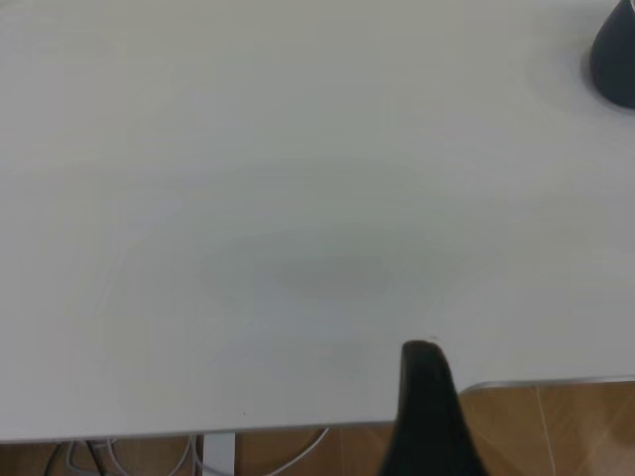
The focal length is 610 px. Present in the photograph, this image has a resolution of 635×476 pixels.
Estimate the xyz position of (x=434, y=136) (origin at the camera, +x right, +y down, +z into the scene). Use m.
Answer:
(0.098, -0.098, 0.546)

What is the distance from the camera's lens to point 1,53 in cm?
58.7

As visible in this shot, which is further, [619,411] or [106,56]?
[619,411]

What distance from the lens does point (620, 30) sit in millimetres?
491

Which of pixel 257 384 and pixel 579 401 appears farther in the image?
pixel 579 401

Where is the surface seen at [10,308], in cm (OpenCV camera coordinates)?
(-24.6, 5.0, 48.2)

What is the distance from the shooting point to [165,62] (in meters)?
0.582

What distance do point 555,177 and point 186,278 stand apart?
324 millimetres

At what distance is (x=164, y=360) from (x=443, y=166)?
28.4 cm

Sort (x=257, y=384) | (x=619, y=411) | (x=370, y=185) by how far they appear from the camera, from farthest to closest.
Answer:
1. (x=619, y=411)
2. (x=370, y=185)
3. (x=257, y=384)

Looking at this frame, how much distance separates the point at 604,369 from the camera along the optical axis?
0.460 m

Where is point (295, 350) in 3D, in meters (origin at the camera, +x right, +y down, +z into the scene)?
(-0.022, 0.081, 0.466)

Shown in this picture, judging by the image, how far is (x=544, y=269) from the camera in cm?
49.3

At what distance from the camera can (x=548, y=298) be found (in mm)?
482

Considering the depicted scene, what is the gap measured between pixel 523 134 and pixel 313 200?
19.8 centimetres

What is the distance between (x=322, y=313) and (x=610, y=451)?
1.013 metres

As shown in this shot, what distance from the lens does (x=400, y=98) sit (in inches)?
22.17

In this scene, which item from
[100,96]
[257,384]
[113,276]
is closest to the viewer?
[257,384]

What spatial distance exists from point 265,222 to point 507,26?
0.312 metres

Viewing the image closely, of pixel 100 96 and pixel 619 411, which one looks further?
pixel 619 411

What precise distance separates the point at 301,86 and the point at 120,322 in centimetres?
26.7

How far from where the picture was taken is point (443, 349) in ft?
1.530

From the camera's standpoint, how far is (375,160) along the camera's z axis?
1.758 feet
